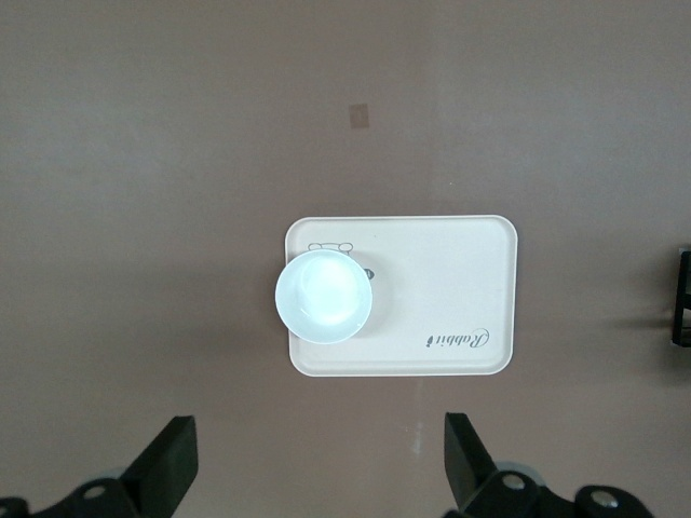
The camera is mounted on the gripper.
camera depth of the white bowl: 21.9 inches
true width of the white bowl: 4.7 inches
